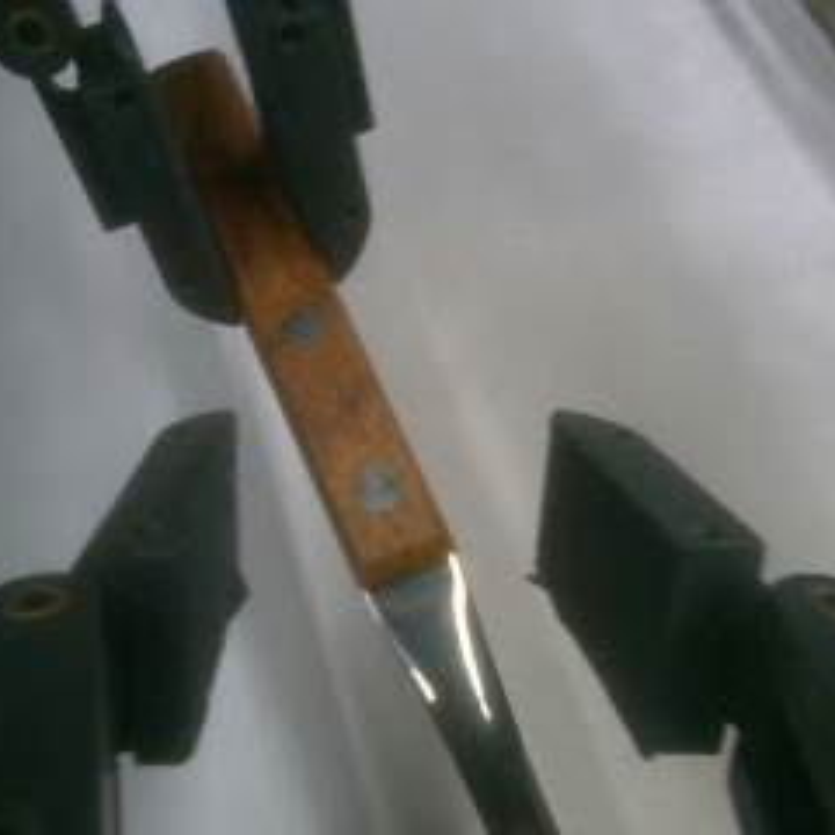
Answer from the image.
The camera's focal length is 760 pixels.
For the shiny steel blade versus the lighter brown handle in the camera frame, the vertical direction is down.
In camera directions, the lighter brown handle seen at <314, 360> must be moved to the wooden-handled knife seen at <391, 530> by 0.009 m to the right, 0.022 m down and 0.010 m back.
